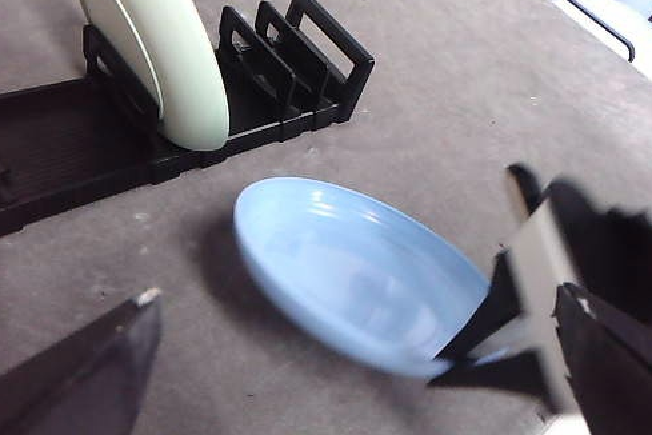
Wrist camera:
- To aim straight at the pale green plate at (151,14), how far up or down in the gripper's frame should the gripper travel? I need it in centimetres. Digits only. Count down as positive.
= -2.5
- How much more forward travel do the fingers need to be level with the pale green plate at (151,14)? I need it in centimetres. Digits only.
= 26.7
- Which of the rack at (58,139) and the blue plate at (350,266) sits nearer to my fingertips?
= blue plate
- What's the lateral misalignment of the pale green plate at (151,14) relative to the jaws? I need it in centimetres. Digits only. Use signs: + is left.
= 12.6
